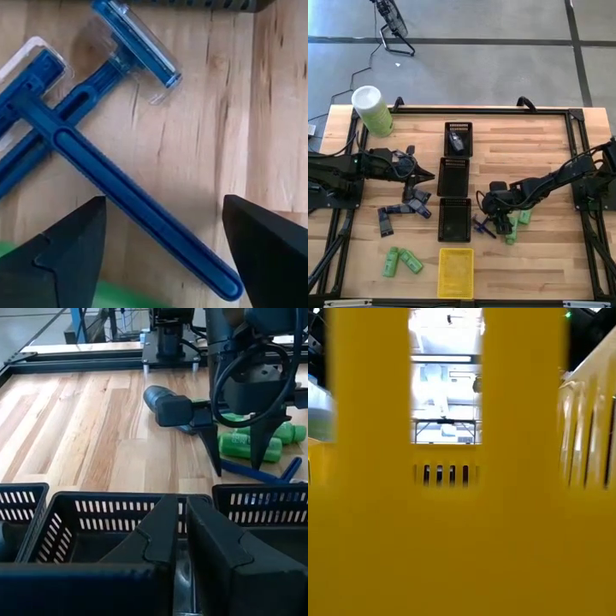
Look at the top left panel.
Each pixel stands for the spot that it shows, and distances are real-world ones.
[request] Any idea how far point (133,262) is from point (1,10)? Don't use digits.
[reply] Twelve centimetres.
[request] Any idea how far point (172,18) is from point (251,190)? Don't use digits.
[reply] Eight centimetres.
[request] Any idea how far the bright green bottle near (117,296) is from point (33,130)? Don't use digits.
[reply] Seven centimetres.
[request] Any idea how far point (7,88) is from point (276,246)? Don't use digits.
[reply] Ten centimetres.
